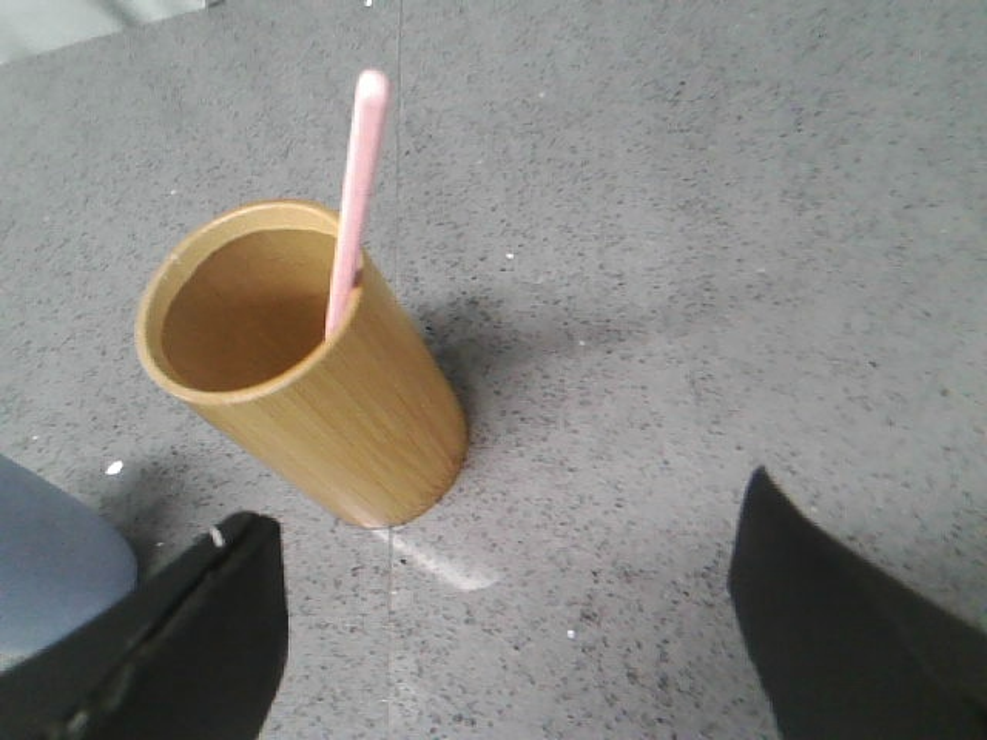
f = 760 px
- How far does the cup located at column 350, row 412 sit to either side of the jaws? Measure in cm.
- Left by 5.1 cm.
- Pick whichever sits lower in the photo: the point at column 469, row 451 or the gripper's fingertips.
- The gripper's fingertips.
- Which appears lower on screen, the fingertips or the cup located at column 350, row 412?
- The fingertips.
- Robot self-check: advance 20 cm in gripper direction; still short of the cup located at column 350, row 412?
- No.
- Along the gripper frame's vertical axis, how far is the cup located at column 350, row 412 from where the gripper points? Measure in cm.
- Down by 4.0 cm.
